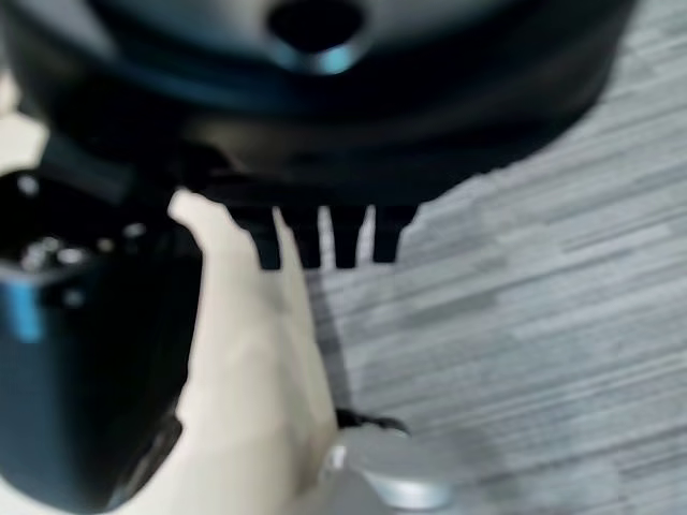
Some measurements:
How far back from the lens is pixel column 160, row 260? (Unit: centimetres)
About 6.3cm

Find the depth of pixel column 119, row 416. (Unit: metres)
About 0.065m

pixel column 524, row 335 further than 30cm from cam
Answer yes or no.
Yes

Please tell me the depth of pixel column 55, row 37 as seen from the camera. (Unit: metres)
About 0.040m

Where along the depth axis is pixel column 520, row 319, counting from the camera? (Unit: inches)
About 24.8in

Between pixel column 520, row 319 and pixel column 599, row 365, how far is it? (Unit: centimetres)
About 14.7cm

